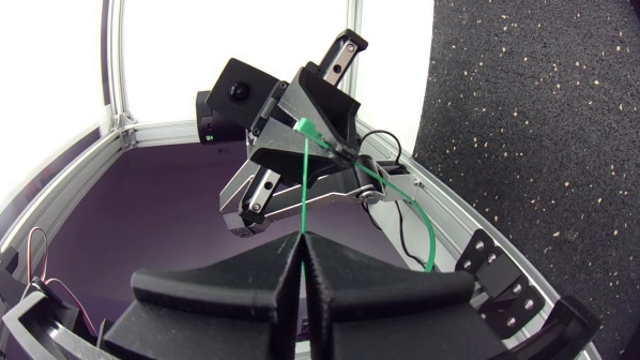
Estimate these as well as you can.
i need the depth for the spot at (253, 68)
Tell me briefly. That's 6.6 inches.
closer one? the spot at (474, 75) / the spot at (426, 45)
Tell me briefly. The nearer one is the spot at (474, 75).
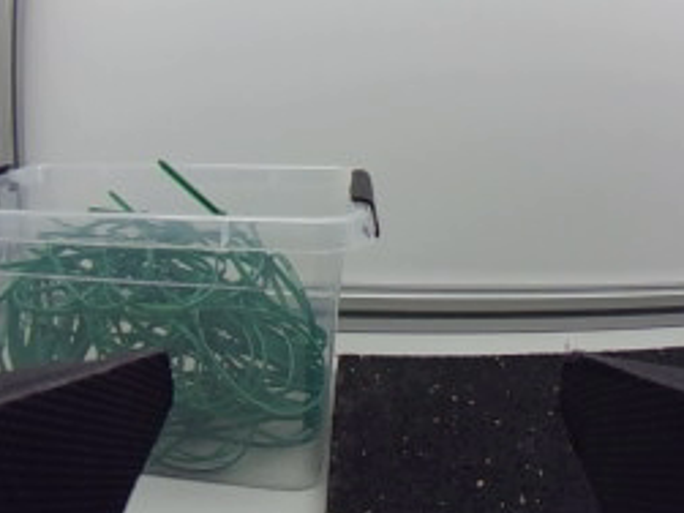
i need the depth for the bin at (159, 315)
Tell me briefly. That's 12.8 inches.
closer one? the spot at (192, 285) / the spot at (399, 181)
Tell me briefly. The nearer one is the spot at (192, 285).
